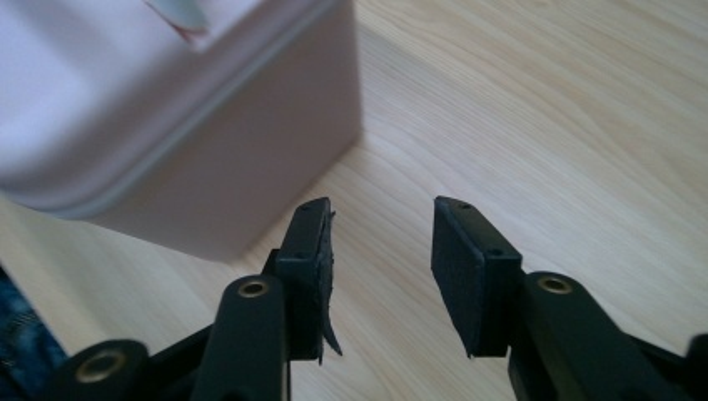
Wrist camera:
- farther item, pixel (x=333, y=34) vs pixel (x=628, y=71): Pixel (x=628, y=71)
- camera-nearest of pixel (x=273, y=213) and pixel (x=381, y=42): Pixel (x=273, y=213)
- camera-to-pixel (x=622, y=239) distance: 22.5cm
